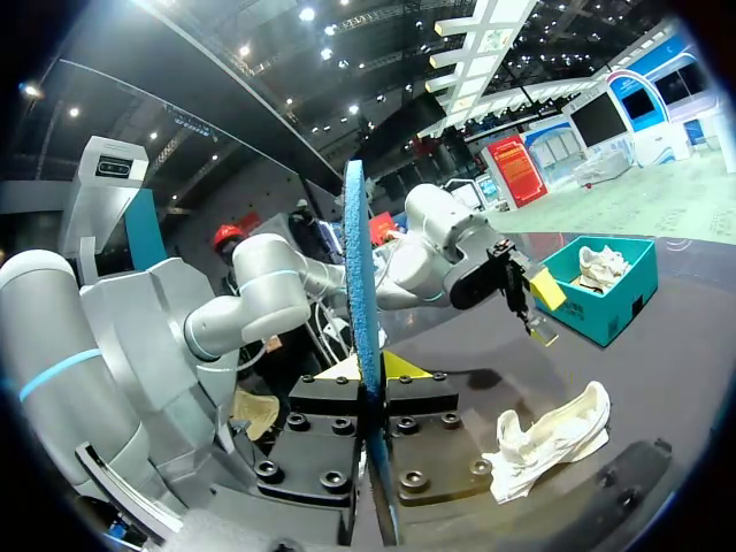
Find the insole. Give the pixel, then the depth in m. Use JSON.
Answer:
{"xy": [357, 286], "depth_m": 0.087}

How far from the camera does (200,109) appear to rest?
3710mm

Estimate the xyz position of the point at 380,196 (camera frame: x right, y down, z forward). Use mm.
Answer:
(233, -2277, 7893)

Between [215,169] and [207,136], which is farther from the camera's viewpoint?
[215,169]

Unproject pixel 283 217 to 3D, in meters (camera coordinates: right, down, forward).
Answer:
(-2.094, -1.092, 5.372)

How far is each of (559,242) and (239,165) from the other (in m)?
8.29

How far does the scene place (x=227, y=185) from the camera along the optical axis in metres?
6.67

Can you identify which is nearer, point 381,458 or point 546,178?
point 381,458

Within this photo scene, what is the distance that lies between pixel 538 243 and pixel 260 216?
7.21 m

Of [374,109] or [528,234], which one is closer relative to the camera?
[528,234]

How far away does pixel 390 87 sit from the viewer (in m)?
5.94

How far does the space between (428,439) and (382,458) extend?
4.3cm

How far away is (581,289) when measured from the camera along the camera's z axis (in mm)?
412

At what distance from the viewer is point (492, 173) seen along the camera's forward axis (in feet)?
21.71

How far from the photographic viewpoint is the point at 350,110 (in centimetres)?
635.6

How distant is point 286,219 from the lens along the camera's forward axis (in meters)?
5.50

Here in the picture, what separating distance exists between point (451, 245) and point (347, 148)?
27.093 feet

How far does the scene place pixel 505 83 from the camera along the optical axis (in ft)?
19.72
